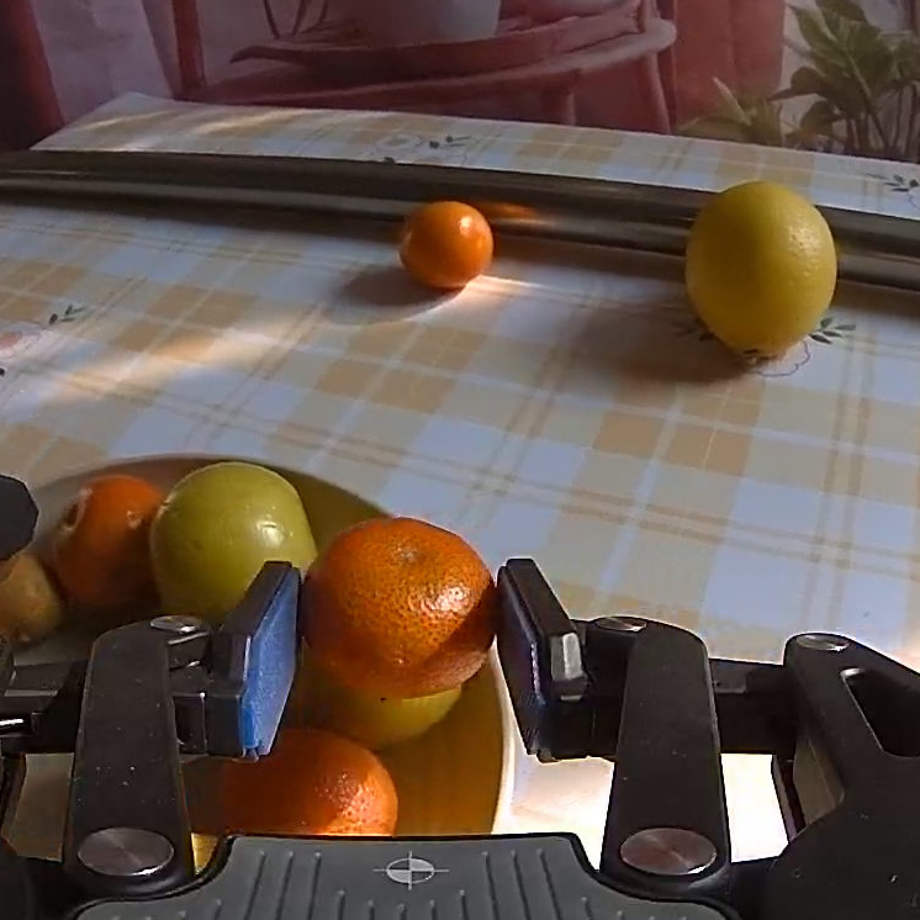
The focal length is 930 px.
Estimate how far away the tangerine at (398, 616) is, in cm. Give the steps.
Physical size ≈ 2.9 cm
Endpoints: (398, 518), (398, 697)
Apparent size = 697 − 518 = 179 px
Distance from the camera = focal length × physical size / apparent size = 930 × 2.9 / 179 = 15.1 cm
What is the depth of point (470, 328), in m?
0.354
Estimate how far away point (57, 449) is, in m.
0.329
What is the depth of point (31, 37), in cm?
67.2
